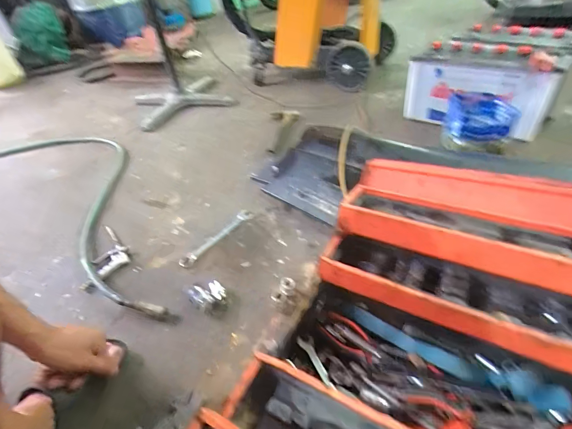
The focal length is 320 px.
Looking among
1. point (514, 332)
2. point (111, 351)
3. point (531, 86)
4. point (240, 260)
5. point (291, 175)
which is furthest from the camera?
point (531, 86)

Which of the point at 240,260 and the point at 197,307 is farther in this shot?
the point at 240,260

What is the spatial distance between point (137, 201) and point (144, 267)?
320 millimetres

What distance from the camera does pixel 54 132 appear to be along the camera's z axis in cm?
162.5

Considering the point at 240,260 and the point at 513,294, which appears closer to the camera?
the point at 513,294

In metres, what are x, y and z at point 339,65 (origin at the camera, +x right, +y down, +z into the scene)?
(0.246, -0.689, 1.474)

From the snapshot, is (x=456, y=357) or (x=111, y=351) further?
(x=111, y=351)

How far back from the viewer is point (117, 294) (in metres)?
0.684

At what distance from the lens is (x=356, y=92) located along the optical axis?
1469 mm

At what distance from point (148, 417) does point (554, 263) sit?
640 millimetres

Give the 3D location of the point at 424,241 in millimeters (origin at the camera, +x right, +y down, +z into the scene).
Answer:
(213, 42, 491)

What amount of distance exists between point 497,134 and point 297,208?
1.846 ft

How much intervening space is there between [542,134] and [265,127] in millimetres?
1020

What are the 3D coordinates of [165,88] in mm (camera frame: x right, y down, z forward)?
(-691, -725, 1834)

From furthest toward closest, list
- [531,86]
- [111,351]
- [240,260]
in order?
[531,86] > [240,260] > [111,351]

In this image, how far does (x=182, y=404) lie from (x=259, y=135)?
0.965 m

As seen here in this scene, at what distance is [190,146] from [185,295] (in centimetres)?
75.3

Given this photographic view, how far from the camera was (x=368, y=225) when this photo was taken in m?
0.521

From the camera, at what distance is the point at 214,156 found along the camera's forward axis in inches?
45.79

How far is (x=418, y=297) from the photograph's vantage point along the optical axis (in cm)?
43.9

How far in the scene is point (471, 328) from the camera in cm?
42.3

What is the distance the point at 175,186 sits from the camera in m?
1.037

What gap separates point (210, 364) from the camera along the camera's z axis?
0.556m
